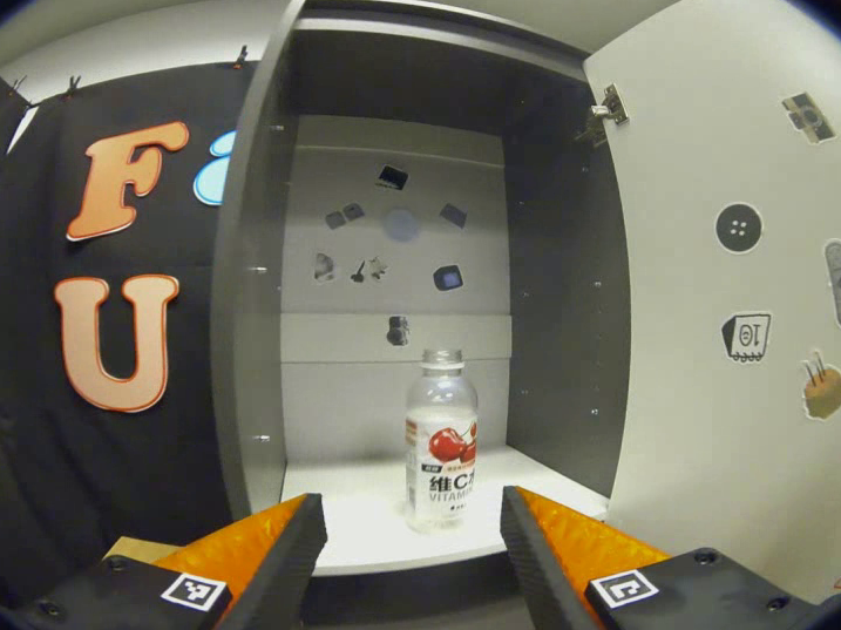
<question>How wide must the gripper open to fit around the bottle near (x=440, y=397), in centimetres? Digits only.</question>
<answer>6.1</answer>
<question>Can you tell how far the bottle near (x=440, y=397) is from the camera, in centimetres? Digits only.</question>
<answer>32.0</answer>
